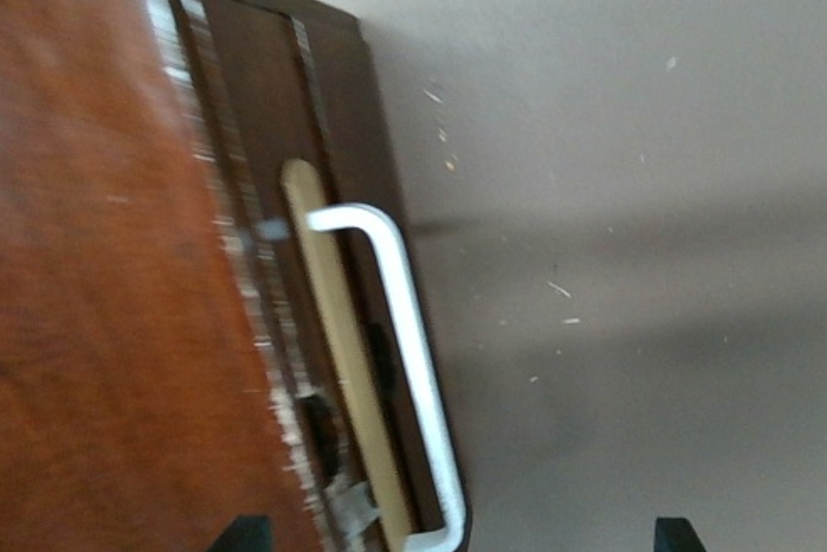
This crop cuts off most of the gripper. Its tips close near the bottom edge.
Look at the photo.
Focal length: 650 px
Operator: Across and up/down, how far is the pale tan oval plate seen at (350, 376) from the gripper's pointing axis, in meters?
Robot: 0.052 meters to the left, 0.021 meters up.
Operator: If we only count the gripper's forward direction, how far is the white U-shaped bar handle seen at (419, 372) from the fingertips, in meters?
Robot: About 0.103 meters.
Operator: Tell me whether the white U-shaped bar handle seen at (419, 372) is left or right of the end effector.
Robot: Left.
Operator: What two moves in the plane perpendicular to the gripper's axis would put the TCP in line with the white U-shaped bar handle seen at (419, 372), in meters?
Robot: 0.024 meters to the left, 0.023 meters up.
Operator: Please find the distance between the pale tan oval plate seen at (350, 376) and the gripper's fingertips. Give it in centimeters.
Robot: About 11.7 centimeters.
